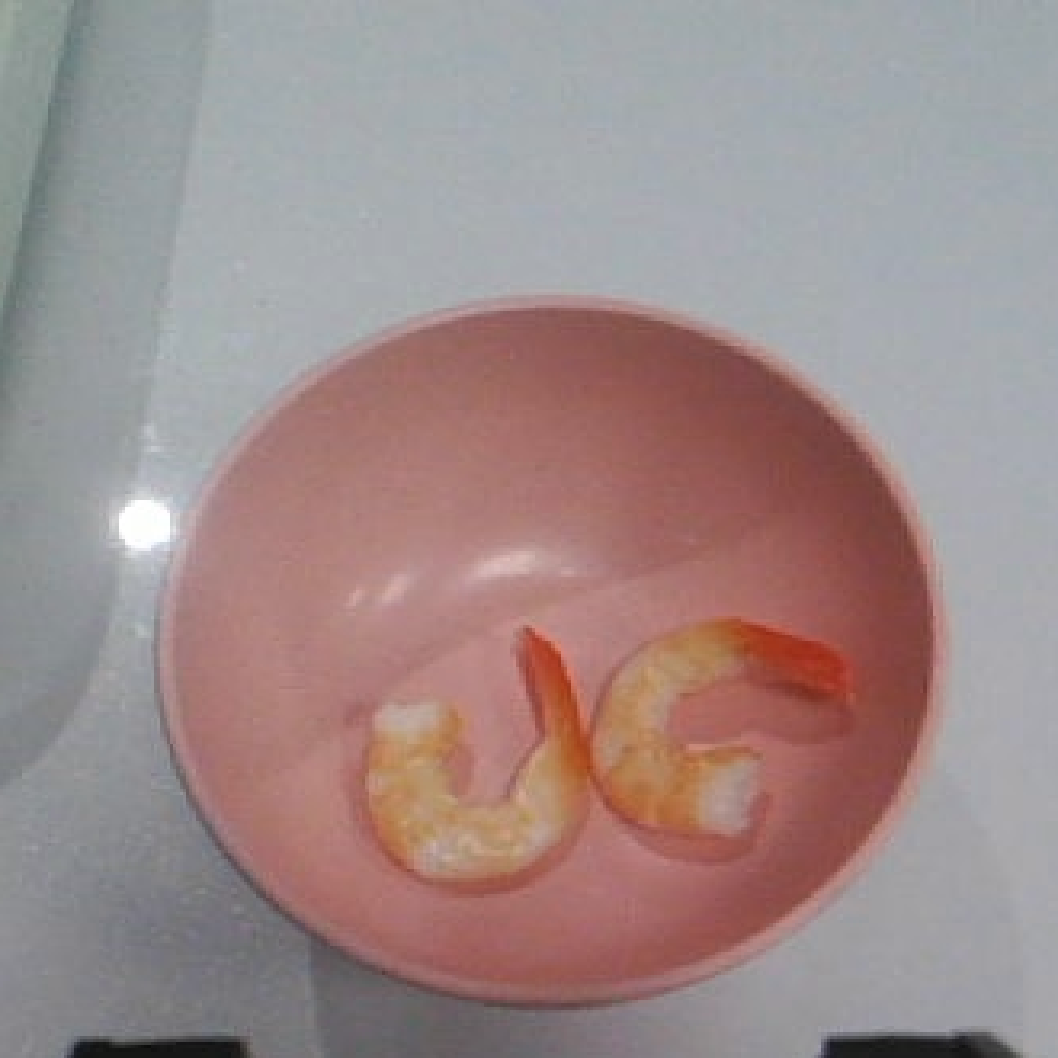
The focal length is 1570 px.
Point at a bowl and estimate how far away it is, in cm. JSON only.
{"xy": [597, 472], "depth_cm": 32.4}
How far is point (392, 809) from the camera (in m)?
0.308
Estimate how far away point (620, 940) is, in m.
0.298
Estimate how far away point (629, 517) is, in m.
0.328
